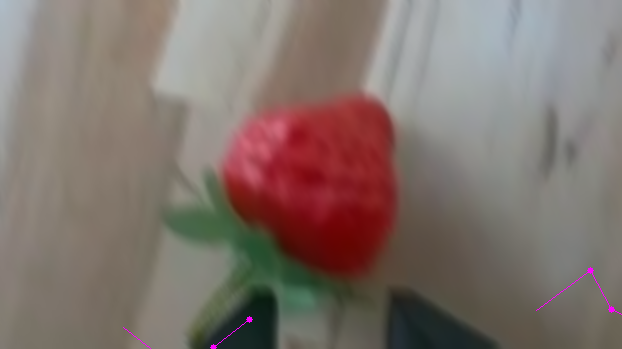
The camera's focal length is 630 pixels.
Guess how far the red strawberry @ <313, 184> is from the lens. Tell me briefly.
95 mm or so.
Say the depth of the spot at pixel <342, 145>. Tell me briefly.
About 97 mm.
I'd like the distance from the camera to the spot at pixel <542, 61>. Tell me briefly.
I'd say 112 mm.
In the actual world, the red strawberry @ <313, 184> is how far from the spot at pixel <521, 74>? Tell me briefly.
Roughly 44 mm.
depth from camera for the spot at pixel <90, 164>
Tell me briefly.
124 mm from the camera.
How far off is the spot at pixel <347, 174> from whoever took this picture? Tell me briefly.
About 96 mm.
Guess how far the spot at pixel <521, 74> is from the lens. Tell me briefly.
The camera is 112 mm from the spot at pixel <521, 74>.
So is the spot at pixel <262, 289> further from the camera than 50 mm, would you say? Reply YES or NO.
YES
